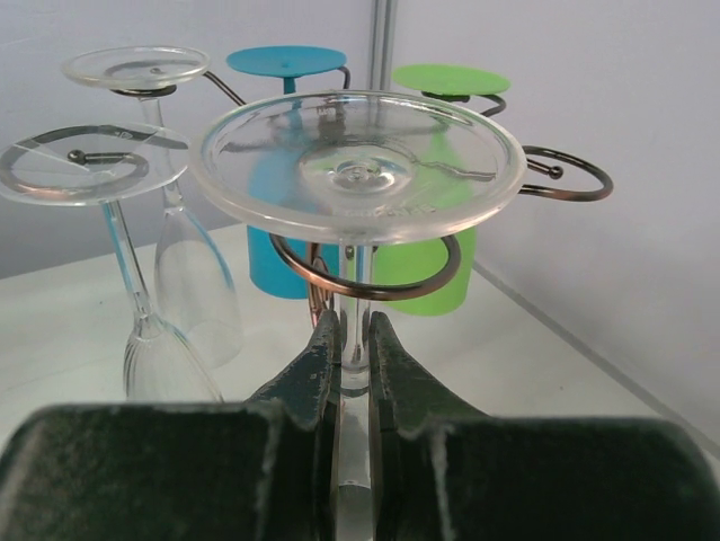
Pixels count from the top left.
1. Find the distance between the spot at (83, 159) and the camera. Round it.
0.16 metres.
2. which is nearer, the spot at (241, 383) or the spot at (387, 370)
The spot at (387, 370).
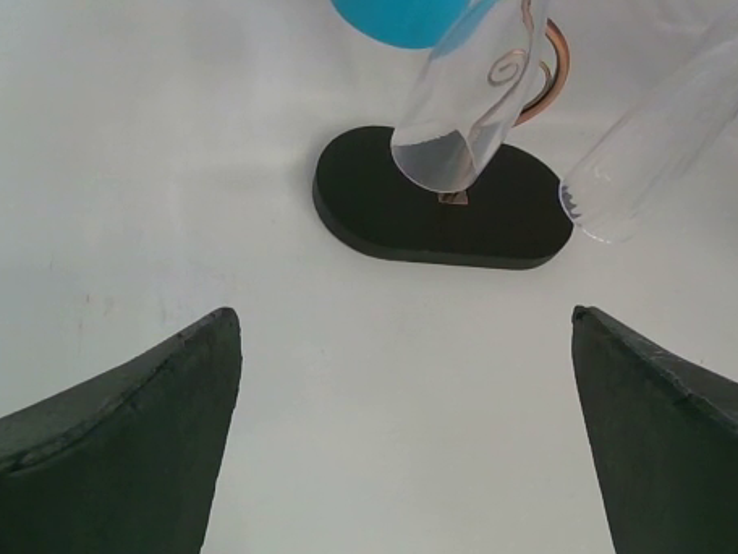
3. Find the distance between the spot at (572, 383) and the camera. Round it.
0.46 metres.
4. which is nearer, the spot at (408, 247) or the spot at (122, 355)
The spot at (122, 355).
